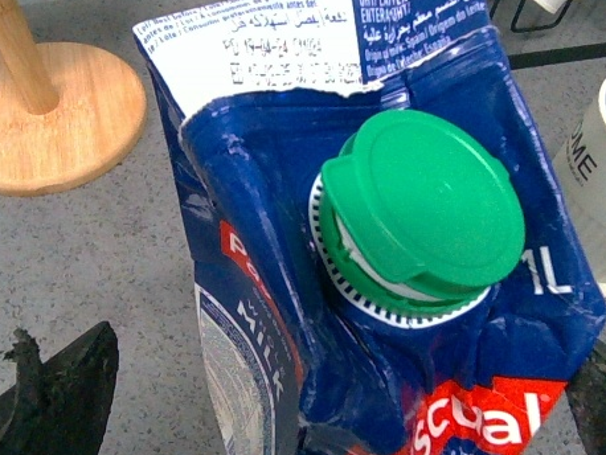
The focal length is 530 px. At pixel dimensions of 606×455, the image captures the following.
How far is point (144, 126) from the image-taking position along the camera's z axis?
346mm

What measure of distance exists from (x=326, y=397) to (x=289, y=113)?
4.2 cm

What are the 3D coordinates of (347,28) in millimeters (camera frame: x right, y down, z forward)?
(7, -33, 90)

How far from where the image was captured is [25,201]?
0.305 m

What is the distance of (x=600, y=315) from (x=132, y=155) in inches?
11.82

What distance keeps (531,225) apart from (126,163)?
286mm

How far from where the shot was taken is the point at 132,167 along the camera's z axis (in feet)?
1.070

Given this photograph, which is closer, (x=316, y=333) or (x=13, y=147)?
(x=316, y=333)

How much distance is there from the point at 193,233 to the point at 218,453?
0.469ft

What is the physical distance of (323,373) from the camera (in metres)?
0.068

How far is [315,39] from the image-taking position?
8.7 centimetres

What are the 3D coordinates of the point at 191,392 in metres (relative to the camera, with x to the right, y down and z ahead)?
(-0.054, 0.079, 0.249)

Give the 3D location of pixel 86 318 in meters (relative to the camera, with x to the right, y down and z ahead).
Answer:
(-0.112, 0.047, 0.266)

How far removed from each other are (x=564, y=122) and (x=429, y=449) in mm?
349

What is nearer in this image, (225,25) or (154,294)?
(225,25)

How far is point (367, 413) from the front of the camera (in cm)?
7.2

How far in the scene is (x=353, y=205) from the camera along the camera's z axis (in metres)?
0.068

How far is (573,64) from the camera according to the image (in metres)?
0.421

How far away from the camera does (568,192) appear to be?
26.5 cm

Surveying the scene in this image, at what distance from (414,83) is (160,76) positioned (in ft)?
0.137

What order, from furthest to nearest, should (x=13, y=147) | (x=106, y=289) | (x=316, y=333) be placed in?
(x=13, y=147) > (x=106, y=289) > (x=316, y=333)

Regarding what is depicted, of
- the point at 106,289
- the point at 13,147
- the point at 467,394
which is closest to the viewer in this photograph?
the point at 467,394
